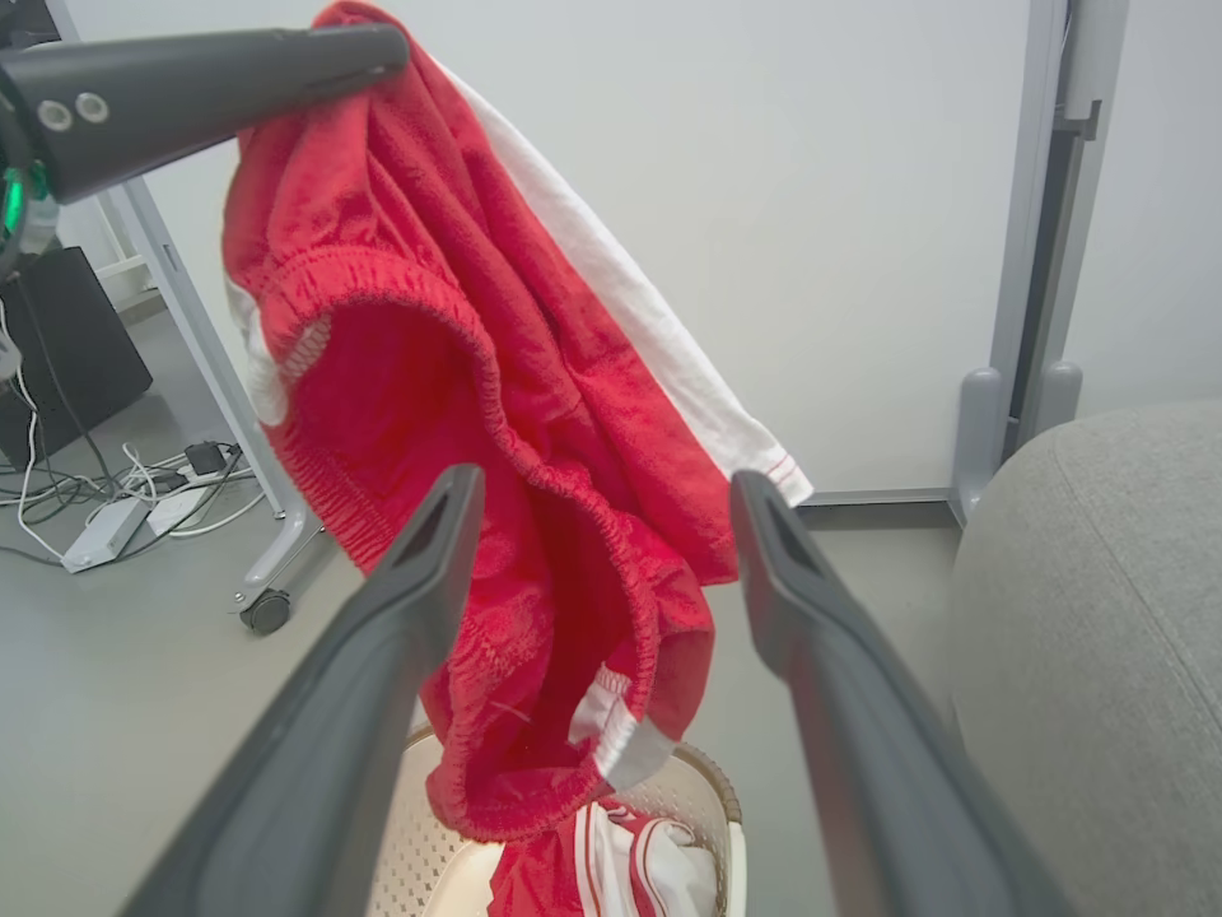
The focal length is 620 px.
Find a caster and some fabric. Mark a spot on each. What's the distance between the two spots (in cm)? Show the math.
Caster: at (267, 613), depth: about 87.1 cm
Fabric: at (443, 352), depth: about 15.5 cm
Offset in the image plane: about 50.9 cm
Depth offset = 87.1 - 15.5 = 71.6 cm
Total distance = sqrt(offset in the image plane^2 + depth offset^2) = sqrt(50.9^2 + 71.6^2) = 87.8 cm
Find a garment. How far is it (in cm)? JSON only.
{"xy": [619, 864], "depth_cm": 45.9}
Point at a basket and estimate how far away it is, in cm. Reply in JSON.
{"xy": [432, 876], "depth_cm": 53.5}
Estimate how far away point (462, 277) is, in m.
0.16
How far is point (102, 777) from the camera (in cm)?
70.8
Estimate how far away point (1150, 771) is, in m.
0.24
